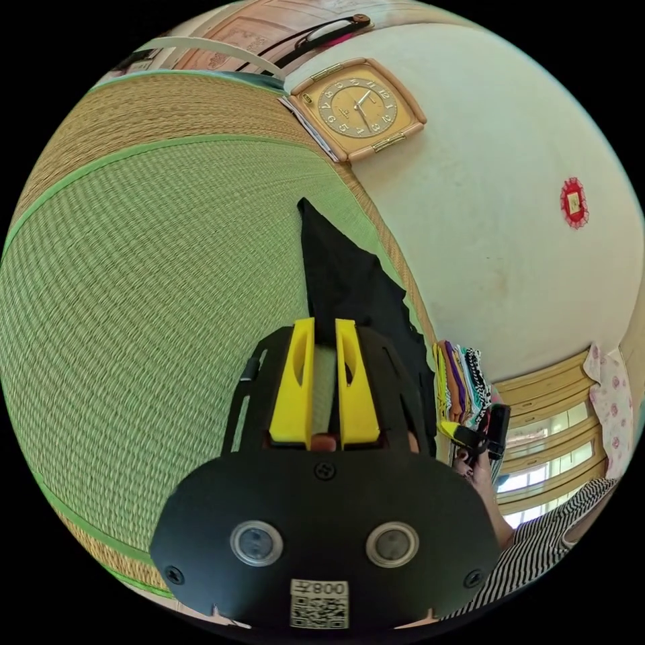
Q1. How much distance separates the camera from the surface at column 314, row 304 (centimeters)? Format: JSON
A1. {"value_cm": 22.3}

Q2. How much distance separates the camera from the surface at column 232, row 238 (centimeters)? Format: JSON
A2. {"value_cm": 14.5}

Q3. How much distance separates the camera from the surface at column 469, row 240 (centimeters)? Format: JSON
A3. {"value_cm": 64.2}

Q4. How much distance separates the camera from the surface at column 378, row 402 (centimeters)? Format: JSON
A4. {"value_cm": 7.2}

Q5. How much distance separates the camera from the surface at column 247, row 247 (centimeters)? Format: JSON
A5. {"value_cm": 15.8}

